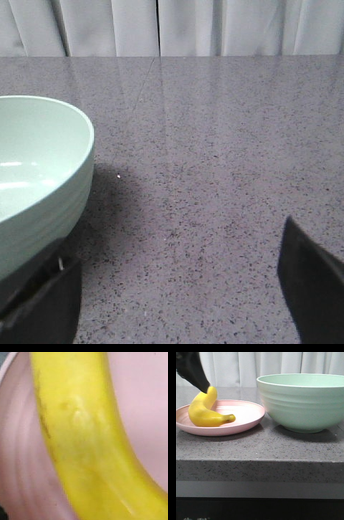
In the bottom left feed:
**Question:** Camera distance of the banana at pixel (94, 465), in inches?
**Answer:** 6.3 inches

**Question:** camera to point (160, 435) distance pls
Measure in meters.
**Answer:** 0.213 meters

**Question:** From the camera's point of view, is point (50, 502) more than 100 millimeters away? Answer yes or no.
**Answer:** yes

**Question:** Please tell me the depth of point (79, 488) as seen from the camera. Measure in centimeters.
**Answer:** 16.0 centimeters

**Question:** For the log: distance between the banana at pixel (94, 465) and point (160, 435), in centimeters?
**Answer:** 6.9 centimeters

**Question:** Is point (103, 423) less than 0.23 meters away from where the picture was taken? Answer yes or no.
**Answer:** yes

